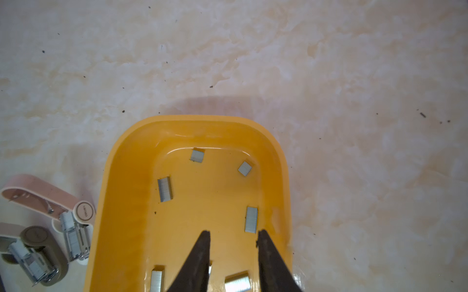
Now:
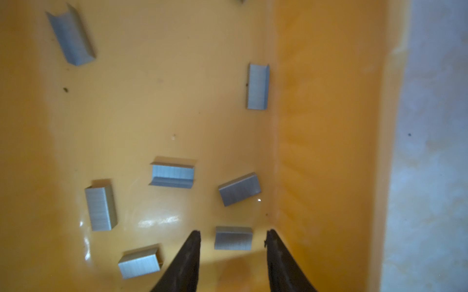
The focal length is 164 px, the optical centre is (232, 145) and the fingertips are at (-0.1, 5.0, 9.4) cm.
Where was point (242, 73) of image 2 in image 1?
[243, 210]
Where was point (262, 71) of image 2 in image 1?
[254, 210]
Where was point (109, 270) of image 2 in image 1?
out of view
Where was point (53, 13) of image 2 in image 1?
[159, 177]
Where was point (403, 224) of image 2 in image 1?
out of view
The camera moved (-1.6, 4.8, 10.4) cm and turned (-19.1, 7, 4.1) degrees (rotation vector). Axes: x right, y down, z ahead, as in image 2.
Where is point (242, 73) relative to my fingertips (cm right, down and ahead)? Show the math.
In image 1: (243, 210)
Lens distortion: small, but non-square pixels can throw off triangulation
Depth ≈ 10.5 cm
Right of the camera ≈ 0.7 cm
Down from the camera ≈ -4.4 cm
From the fingertips = (right, down, depth) - fingertips = (0.7, -4.4, 10.5) - (-0.1, 5.0, 9.4) = (0.8, -9.4, 1.1) cm
Would closing now pinch that exact spot? no
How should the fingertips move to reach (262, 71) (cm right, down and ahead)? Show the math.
In image 1: (254, 210)
Lens distortion: small, but non-square pixels can throw off triangulation
Depth ≈ 10.5 cm
Right of the camera ≈ 1.9 cm
Down from the camera ≈ -4.5 cm
From the fingertips = (right, down, depth) - fingertips = (1.9, -4.5, 10.5) - (-0.1, 5.0, 9.4) = (2.0, -9.5, 1.1) cm
Would closing now pinch that exact spot? no
